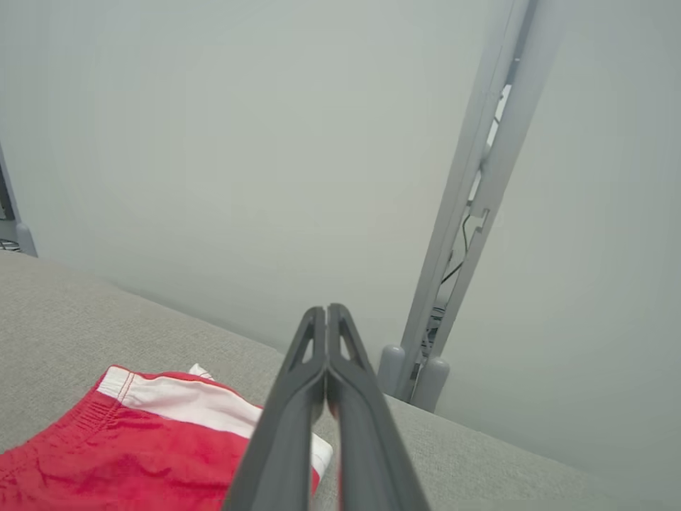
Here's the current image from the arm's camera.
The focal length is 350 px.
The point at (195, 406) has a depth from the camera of 0.23 m.
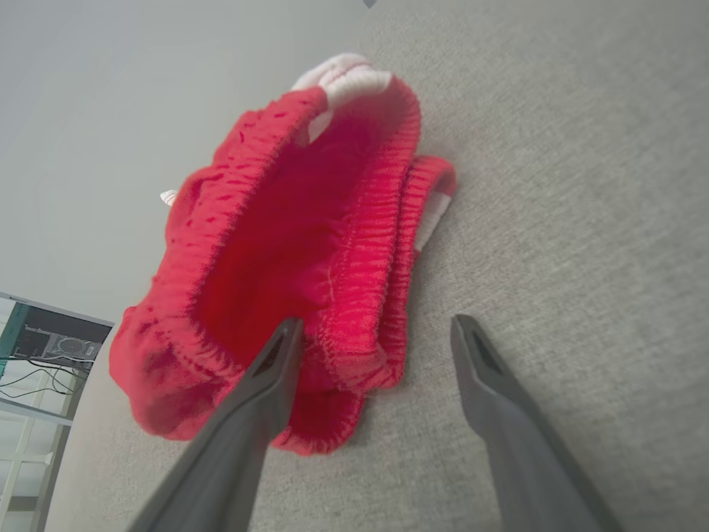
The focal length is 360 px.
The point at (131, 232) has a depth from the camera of 0.78 m.
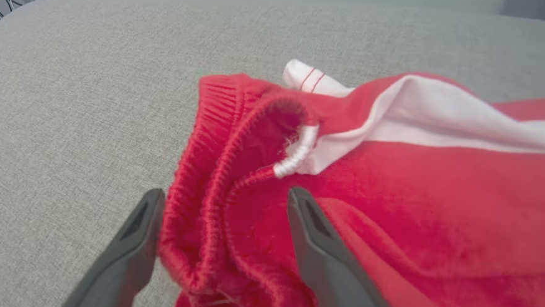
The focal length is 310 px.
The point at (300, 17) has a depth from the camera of 0.23 m.
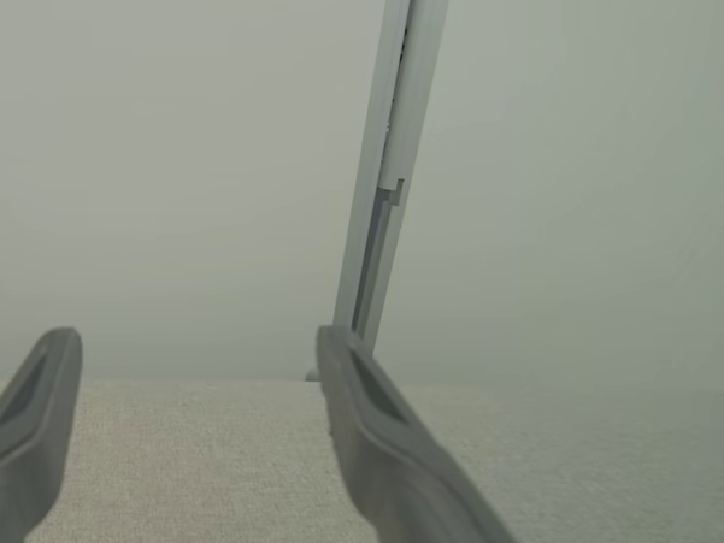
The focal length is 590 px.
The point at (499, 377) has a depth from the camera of 0.94 m.
